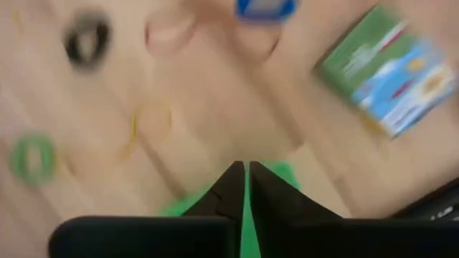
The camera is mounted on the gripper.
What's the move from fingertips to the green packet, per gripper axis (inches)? 5in right, 1in up and 4in forward in the hand's frame.
